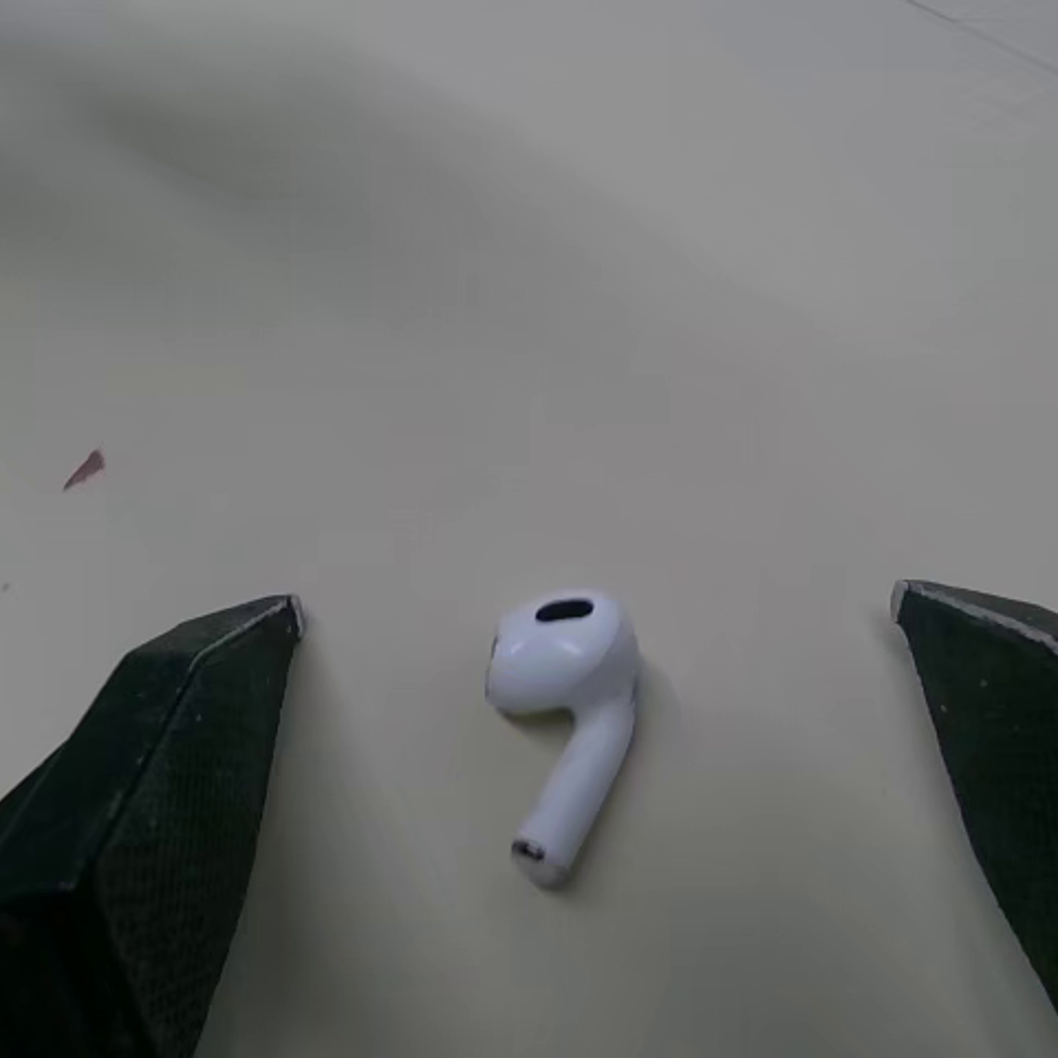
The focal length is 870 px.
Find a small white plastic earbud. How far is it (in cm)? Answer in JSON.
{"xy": [565, 649], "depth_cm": 10.1}
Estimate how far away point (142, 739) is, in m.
0.07
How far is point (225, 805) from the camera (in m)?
0.08
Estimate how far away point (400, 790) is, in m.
0.10
